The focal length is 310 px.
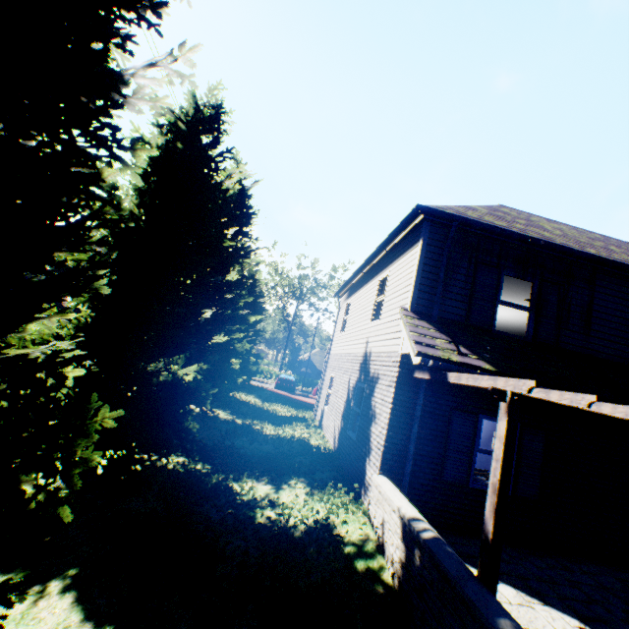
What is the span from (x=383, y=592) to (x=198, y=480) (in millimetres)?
5218

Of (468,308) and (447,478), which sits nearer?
(447,478)

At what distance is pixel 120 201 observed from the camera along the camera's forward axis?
3.82 m

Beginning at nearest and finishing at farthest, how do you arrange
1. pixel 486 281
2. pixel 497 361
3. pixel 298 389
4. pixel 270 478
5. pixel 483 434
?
1. pixel 497 361
2. pixel 486 281
3. pixel 270 478
4. pixel 483 434
5. pixel 298 389

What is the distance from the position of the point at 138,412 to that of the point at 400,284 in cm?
737

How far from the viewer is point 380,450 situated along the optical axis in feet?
22.7

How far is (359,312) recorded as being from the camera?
12344 millimetres

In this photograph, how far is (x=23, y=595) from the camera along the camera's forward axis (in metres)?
3.17

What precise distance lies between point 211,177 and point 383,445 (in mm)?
8160

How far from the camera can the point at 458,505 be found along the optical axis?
6867mm

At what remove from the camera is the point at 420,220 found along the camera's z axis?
7.68 metres

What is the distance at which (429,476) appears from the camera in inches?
271

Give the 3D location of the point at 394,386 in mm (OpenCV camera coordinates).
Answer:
(1793, 1617, 7039)

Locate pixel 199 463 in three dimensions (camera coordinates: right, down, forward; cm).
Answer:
(-343, 442, 933)

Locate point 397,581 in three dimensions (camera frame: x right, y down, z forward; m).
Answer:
(1.29, 4.14, 4.88)

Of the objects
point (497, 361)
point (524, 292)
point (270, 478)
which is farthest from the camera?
point (524, 292)

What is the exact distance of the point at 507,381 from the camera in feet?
13.5

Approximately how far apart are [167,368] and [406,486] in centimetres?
710

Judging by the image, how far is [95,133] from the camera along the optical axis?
149 inches

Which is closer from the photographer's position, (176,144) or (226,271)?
(176,144)

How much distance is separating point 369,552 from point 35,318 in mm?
6318

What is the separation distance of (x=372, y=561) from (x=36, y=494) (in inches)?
199

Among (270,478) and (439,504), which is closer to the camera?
(439,504)
